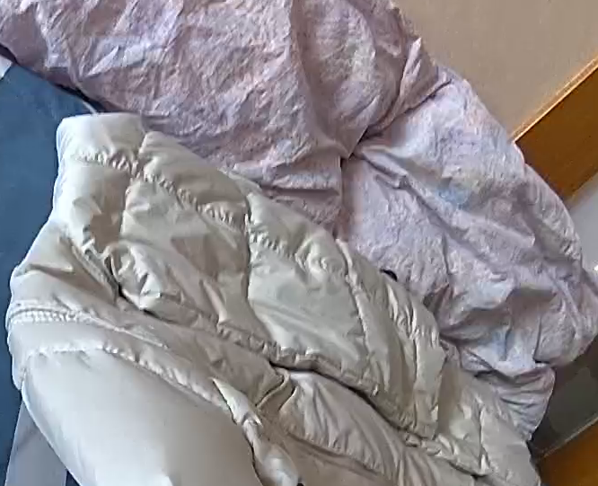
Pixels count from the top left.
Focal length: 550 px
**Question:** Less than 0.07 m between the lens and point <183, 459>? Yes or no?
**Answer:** no

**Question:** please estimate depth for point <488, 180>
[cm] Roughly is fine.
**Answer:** Somewhere near 70 cm.

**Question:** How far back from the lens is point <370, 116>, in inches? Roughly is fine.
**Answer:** Looks like 26 in.

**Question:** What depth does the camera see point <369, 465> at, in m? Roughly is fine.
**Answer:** It's roughly 0.31 m from the lens.

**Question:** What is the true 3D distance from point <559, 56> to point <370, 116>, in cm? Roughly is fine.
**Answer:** About 37 cm, straight-line.

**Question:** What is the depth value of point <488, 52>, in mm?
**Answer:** Somewhere near 751 mm.

